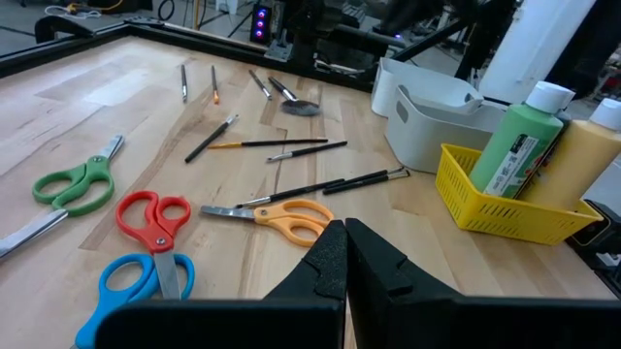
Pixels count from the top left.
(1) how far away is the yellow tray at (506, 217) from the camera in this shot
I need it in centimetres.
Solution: approximately 33.2 cm
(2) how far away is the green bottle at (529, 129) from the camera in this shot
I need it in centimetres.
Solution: approximately 29.5 cm
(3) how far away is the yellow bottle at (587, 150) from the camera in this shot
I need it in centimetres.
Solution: approximately 29.8 cm
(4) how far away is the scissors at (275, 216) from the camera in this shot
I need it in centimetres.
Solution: approximately 29.1 cm
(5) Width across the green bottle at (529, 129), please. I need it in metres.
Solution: approximately 0.049 m
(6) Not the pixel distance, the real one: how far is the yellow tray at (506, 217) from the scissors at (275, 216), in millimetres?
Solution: approximately 244 mm
